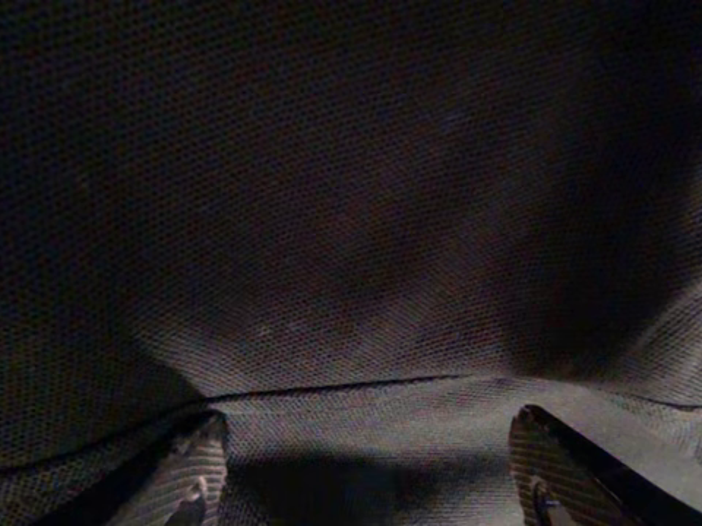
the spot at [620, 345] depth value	113 mm
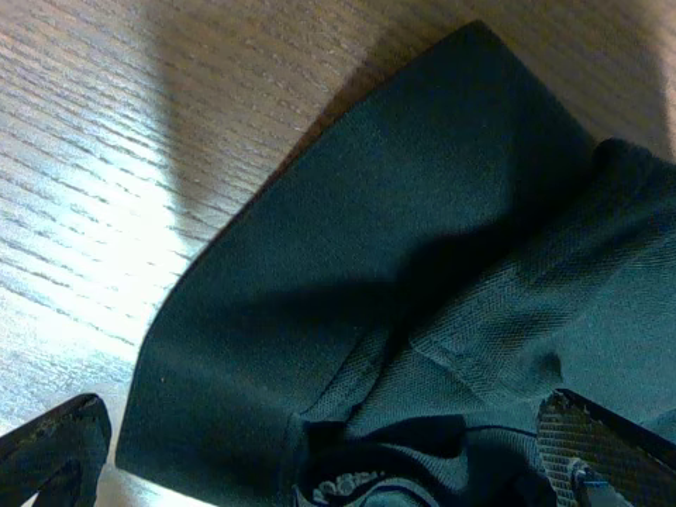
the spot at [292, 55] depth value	128 mm
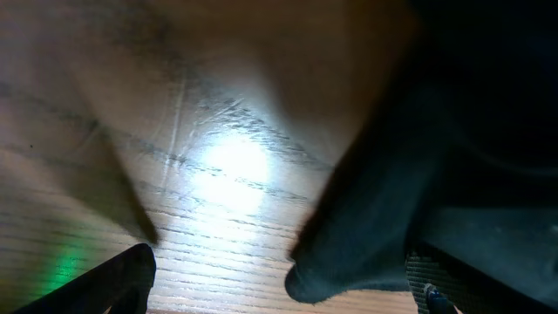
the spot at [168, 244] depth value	99 mm
